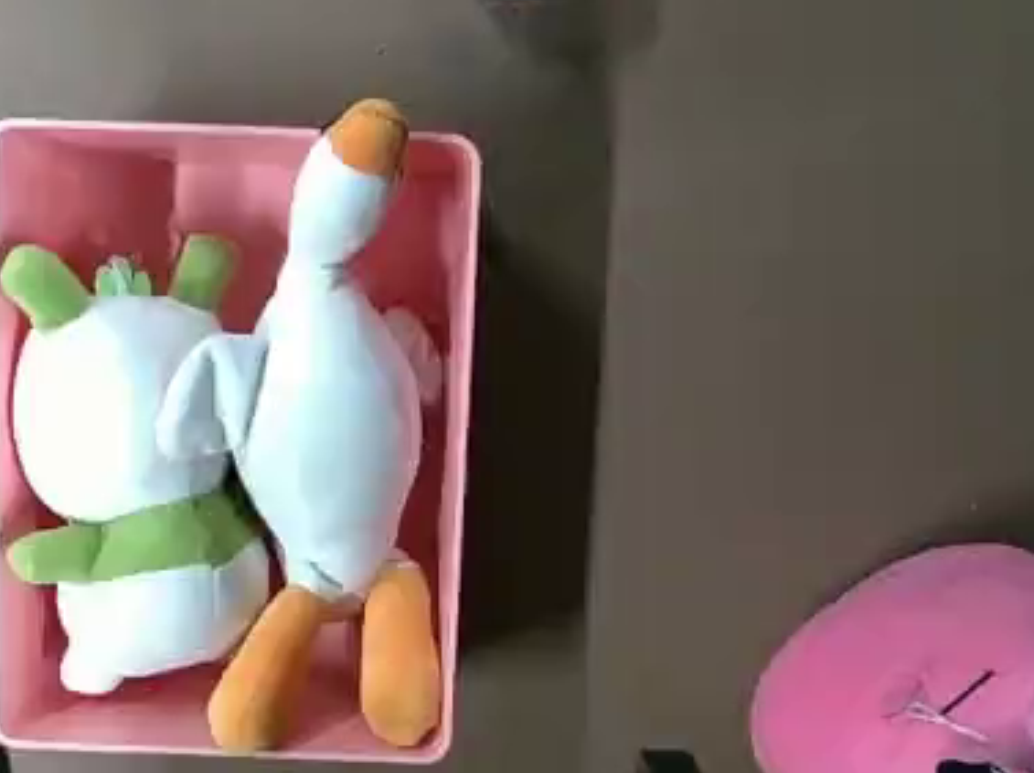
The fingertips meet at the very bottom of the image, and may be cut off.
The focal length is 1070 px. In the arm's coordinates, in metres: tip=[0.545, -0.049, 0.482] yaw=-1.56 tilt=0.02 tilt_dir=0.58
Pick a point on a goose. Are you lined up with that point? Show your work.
Goose: at (330, 412)
Going straight down, the gripper lands at: (384, 417)
Error right in the image ≈ -0.027 m
Error up in the image ≈ 0.004 m
Image right, in the arm's axes = (cos(yaw), sin(yaw)) = (cos(-1.56), sin(-1.56)) = (0.011, -1.000)
Image up, in the arm's axes = (-sin(yaw), cos(yaw)) = (1.000, 0.011)
Move = error right × image right + error up × image up = -0.027 × (0.011, -1.000) + 0.004 × (1.000, 0.011) = (0.004, 0.027) m
Goal = tip + move = (0.545, -0.049) + (0.004, 0.027) = (0.549, -0.022) m
Distance to move = √(0.004² + 0.027²) = 0.027 m
Lined up (within 0.02 m)? 0.027 ≥ 0.02, so no
